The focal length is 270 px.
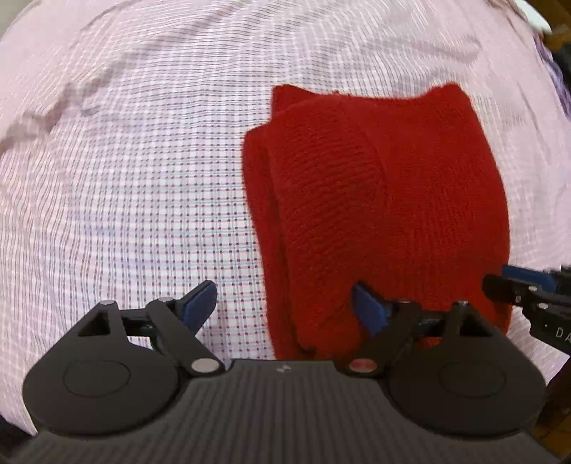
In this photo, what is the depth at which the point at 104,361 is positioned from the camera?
0.173 ft

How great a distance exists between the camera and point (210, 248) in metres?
0.203

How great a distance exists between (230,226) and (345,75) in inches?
8.82

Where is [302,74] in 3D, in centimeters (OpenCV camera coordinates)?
(1.7, -17.3, 26.5)

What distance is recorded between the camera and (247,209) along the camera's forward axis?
216 millimetres

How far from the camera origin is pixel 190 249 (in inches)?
7.92

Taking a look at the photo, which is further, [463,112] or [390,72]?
[390,72]

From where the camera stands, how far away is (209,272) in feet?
0.650

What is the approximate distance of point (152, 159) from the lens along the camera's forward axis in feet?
0.709

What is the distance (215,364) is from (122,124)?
0.262 m

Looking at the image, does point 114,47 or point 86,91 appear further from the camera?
point 114,47

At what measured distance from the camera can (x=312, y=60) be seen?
0.277m

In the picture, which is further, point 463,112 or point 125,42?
point 125,42

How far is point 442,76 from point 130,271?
0.475m

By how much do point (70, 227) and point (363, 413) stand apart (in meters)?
0.262

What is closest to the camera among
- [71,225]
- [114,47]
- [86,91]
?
[71,225]

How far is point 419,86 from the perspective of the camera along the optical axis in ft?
0.959

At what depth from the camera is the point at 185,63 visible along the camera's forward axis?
0.254 meters

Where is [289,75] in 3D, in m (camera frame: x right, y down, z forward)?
(0.003, -0.169, 0.263)

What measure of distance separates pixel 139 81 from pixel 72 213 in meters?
0.165

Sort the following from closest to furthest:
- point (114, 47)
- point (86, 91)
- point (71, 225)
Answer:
point (71, 225) < point (86, 91) < point (114, 47)

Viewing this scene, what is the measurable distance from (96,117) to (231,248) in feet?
0.719

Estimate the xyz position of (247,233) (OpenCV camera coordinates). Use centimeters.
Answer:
(-3.2, 0.5, 21.0)
